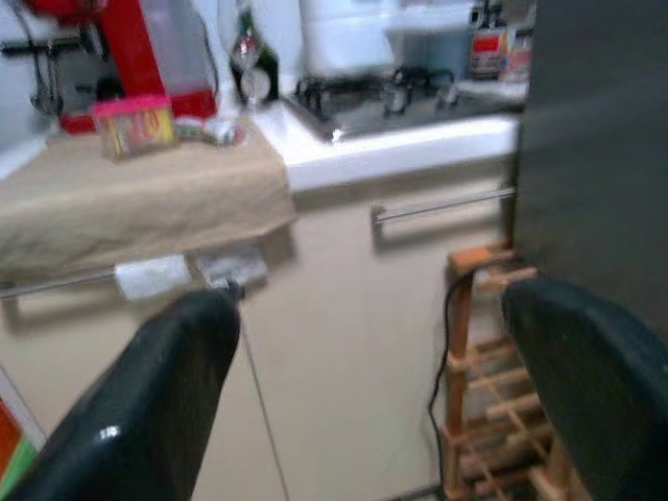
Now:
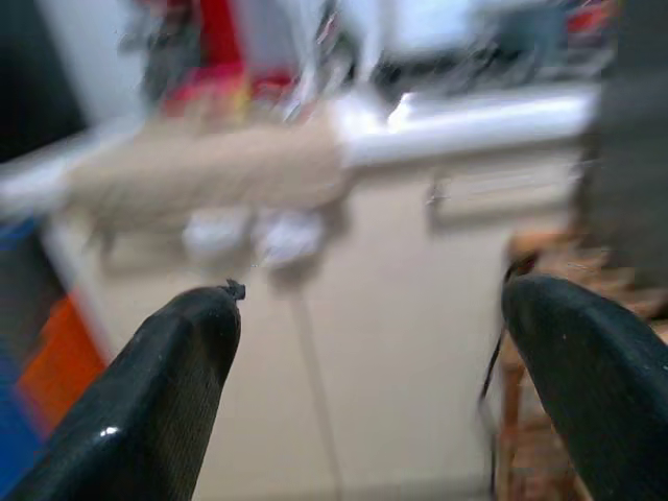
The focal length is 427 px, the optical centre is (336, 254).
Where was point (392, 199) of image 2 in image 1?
[337, 221]
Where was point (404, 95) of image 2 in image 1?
[336, 115]
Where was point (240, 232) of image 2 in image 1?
[183, 266]
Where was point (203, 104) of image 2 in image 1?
[124, 126]
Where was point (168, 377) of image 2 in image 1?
on the gripper
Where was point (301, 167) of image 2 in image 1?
[245, 194]
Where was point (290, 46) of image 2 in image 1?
[207, 60]
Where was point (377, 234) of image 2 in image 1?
[323, 256]
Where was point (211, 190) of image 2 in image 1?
[147, 223]
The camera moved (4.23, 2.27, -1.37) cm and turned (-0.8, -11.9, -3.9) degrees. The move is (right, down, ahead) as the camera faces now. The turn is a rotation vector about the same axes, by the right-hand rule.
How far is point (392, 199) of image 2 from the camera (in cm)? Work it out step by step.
In image 1: (337, 221)
Lens distortion: small
Without the rotation = (337, 221) rotated by (0.8, 11.9, 3.9) degrees = (430, 217)
Shift in x = 430 − 392 = 38 px
Pixels from centre = 430 − 336 = 94 px
Depth = (focal length × move right − pixels from centre × move ahead) ÷ shift = (427 × 4.23 − 94 × (-1.37)) ÷ 38 = (1806.21 − (-128.78)) ÷ 38 = 1934.99 ÷ 38 = 50.9 cm
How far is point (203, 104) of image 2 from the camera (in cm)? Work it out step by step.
In image 1: (124, 126)
Lens distortion: small
Without the rotation = (124, 126) rotated by (0.8, 11.9, 3.9) degrees = (233, 119)
Shift in x = 233 − 203 = 30 px
Pixels from centre = 233 − 336 = -103 px
Depth = (focal length × move right − pixels from centre × move ahead) ÷ shift = (427 × 4.23 − (-103) × (-1.37)) ÷ 30 = (1806.21 − 141.11) ÷ 30 = 1665.1 ÷ 30 = 55.5 cm
